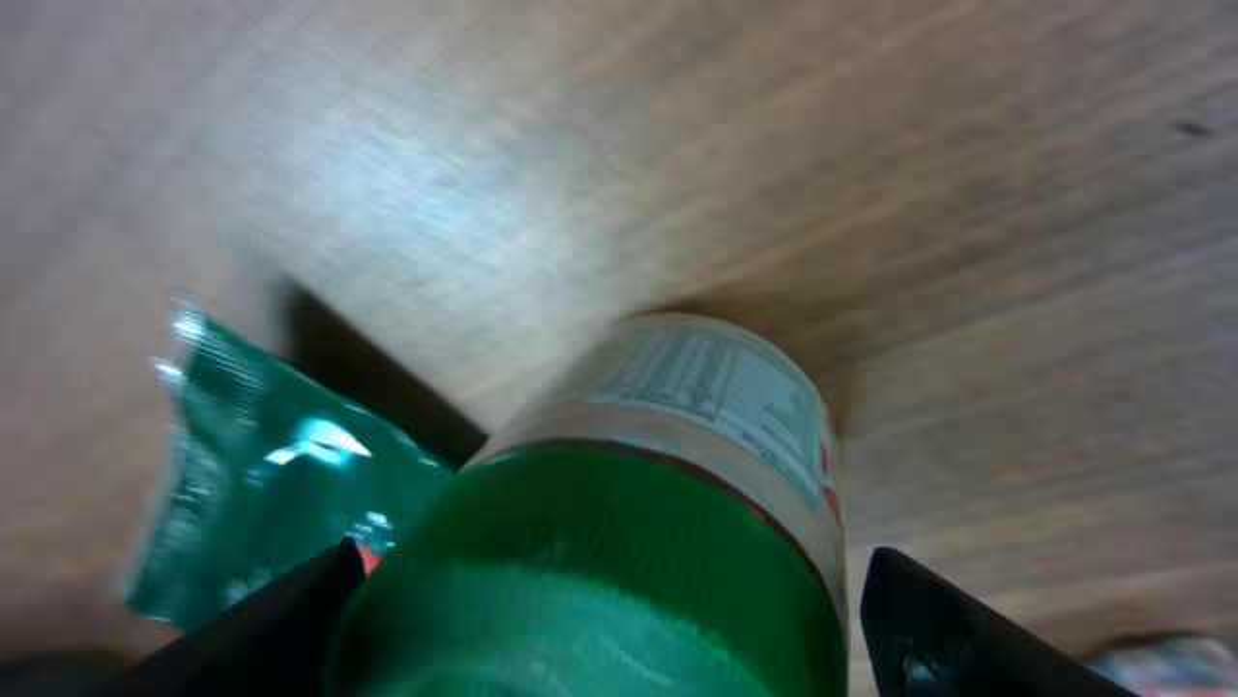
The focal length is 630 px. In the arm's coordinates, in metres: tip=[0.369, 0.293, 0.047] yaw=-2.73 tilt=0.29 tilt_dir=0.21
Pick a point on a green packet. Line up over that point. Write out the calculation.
Green packet: pixel (298, 475)
Going straight down, the gripper lands at: (684, 410)
Error right in the picture ≈ -0.105 m
Error up in the picture ≈ -0.030 m
Picture right, in the arm's axes = (cos(yaw), sin(yaw)) = (cos(-2.73), sin(-2.73)) = (-0.916, -0.400)
Picture up, in the arm's axes = (-sin(yaw), cos(yaw)) = (0.400, -0.916)
Move = error right × picture right + error up × picture up = -0.105 × (-0.916, -0.400) + (-0.030) × (0.400, -0.916) = (0.084, 0.069) m
Goal = tip + move = (0.369, 0.293) + (0.084, 0.069) = (0.453, 0.362) m
Distance to move = √(0.084² + 0.069²) = 0.109 m
Lined up before moving (within 0.02 m)? 0.109 ≥ 0.02, so no
